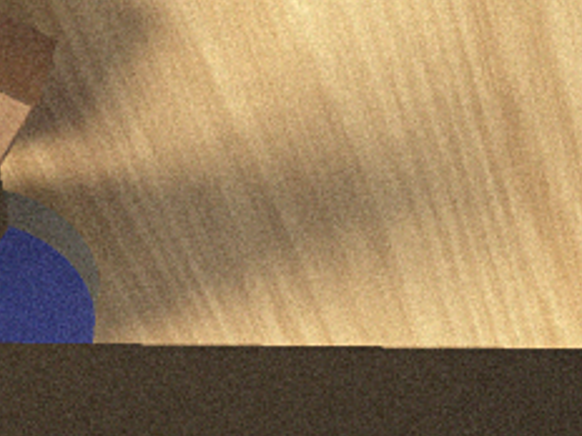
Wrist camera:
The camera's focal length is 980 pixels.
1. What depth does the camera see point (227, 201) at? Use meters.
0.259 m
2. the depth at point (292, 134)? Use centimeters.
25.0 cm
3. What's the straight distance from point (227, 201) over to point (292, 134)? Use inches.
1.0 in
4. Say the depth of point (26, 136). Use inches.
9.6 in
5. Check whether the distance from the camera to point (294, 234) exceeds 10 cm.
yes
